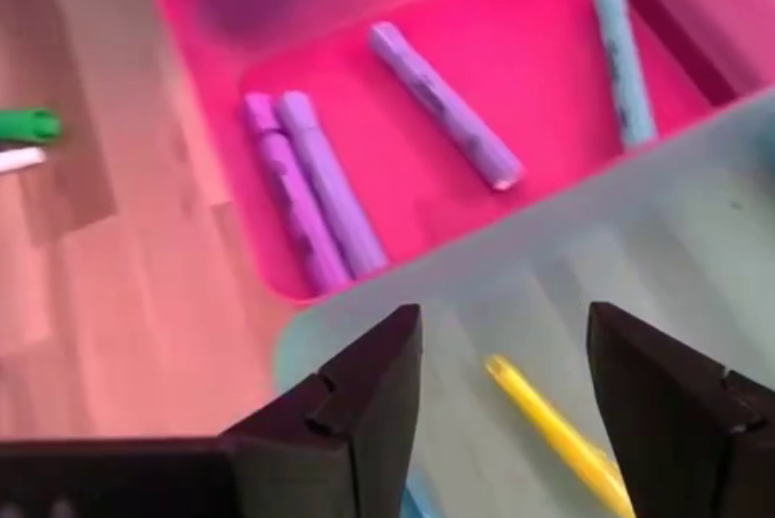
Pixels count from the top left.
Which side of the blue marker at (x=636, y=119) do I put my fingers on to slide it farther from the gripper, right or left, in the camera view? left
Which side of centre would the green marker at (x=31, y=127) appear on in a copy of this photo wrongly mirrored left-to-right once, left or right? right
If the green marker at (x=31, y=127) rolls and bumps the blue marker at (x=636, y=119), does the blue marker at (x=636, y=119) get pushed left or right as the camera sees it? right
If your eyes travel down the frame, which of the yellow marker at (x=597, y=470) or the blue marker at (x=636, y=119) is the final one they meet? the yellow marker
